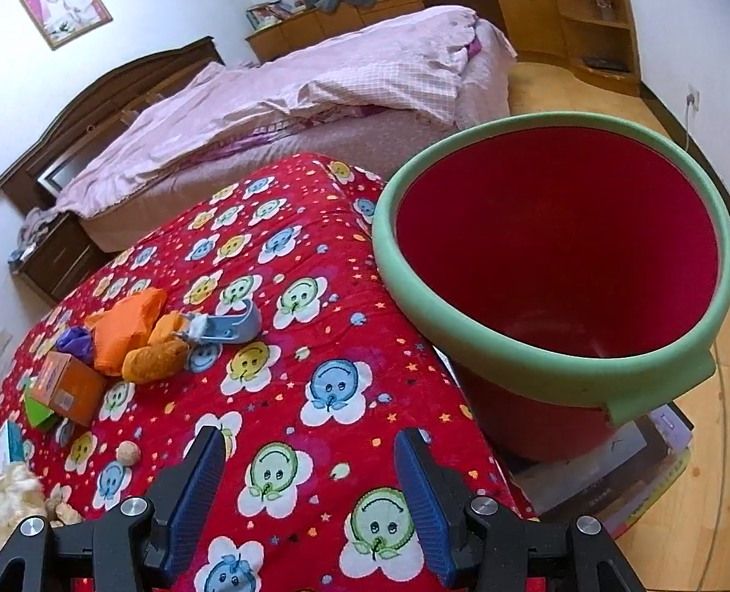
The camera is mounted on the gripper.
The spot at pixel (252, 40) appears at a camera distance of 112.6 inches.
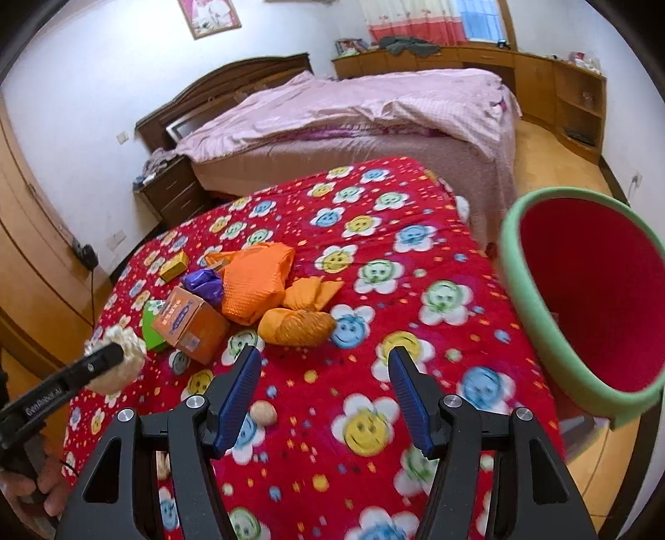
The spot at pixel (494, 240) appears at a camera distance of 26.0 inches.
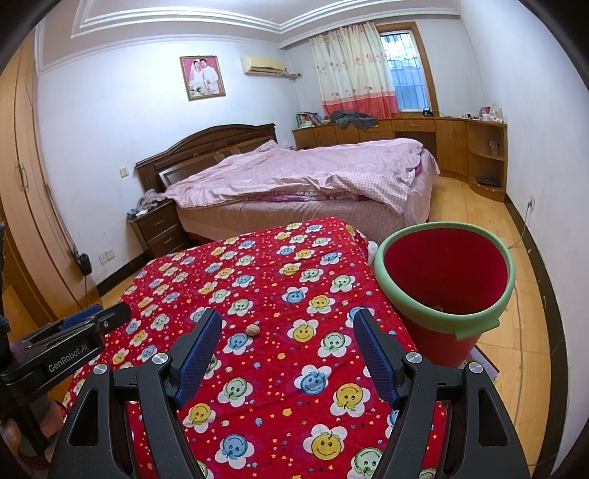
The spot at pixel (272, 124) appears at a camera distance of 119.4 inches.
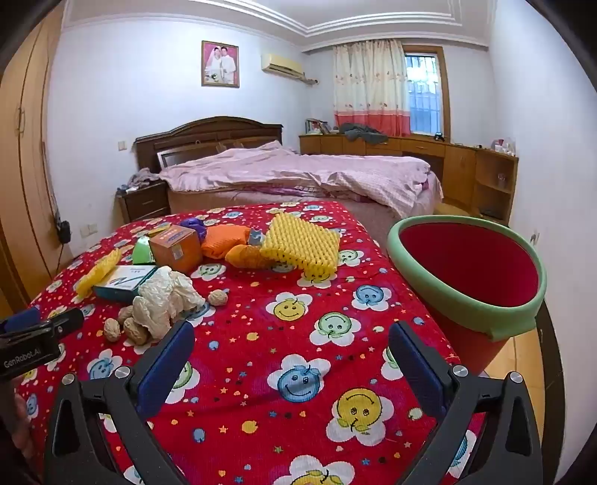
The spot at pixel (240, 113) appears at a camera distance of 97.9 inches.
